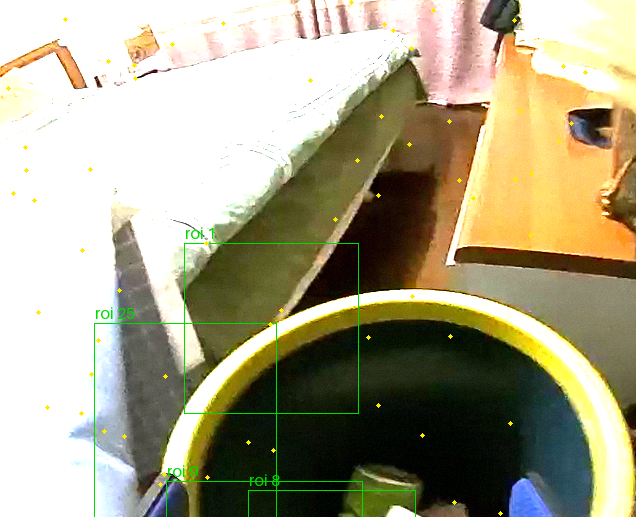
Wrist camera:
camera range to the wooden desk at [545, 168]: 69.9 centimeters
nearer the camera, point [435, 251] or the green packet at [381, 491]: The green packet at [381, 491]
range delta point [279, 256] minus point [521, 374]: 78.4 centimeters
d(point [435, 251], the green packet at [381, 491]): 143.8 centimeters
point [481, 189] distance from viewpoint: 67.9 centimeters
